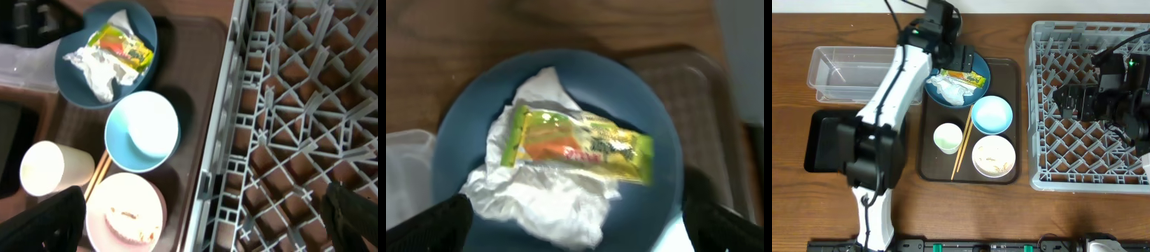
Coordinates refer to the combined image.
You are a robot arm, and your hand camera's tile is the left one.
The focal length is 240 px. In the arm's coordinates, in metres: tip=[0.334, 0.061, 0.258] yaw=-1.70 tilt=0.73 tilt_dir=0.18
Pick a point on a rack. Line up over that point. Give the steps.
Rack: at (320, 96)
Where the gripper would land: (248, 188)
Gap right in the picture: about 0.089 m
Gap up in the picture: about 0.100 m
Picture right, in the arm's axes = (cos(yaw), sin(yaw)) = (cos(-1.70), sin(-1.70)) = (-0.129, -0.992)
Picture up, in the arm's axes = (-sin(yaw), cos(yaw)) = (0.992, -0.129)
Move = gap right * picture right + gap up * picture up = 0.089 * (-0.129, -0.992) + 0.100 * (0.992, -0.129) = (0.088, -0.101) m
Target = tip + move = (0.334, 0.061) + (0.088, -0.101) = (0.422, -0.040) m
Distance to move = sqrt(0.088^2 + (-0.101)^2) = 0.134 m
Lined up before the move (within 0.02 m)? 0.134 >= 0.02, so no
